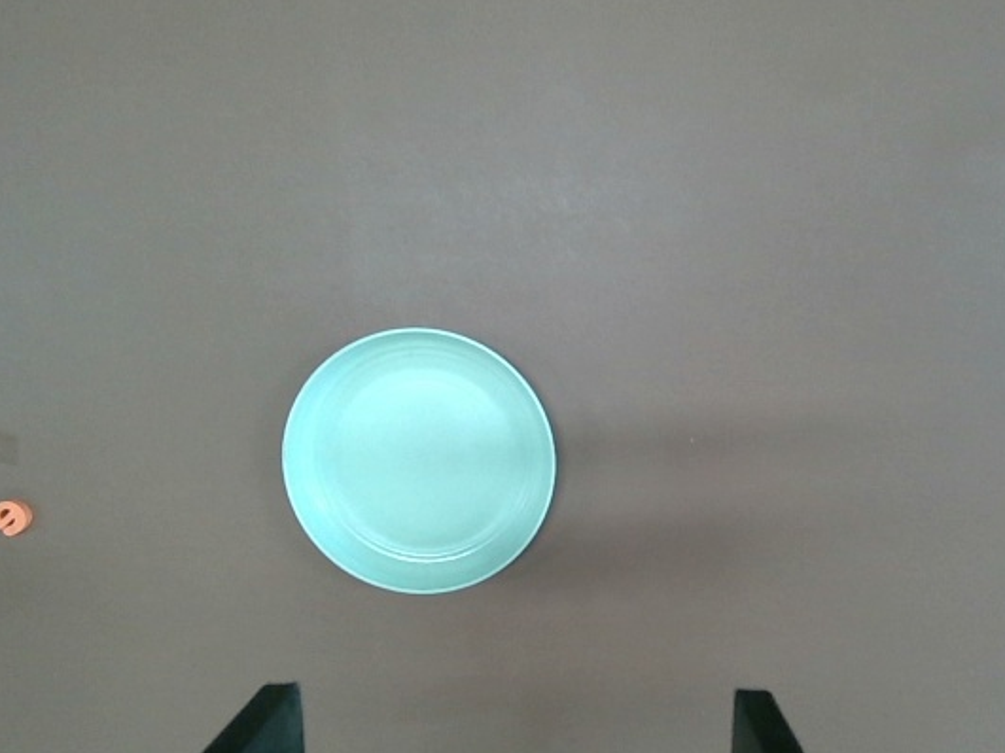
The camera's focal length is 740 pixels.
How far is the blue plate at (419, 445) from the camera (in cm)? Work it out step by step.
Real span ≈ 19.8 cm
Edge pixels: (282, 461), (555, 461)
Span in pixels = 555 - 282 = 273 px
Depth = focal length · real span / span in pixels = 740 · 19.8 / 273 = 53.7 cm
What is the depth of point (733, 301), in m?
0.541
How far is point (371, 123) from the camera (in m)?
0.516
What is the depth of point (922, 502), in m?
0.569
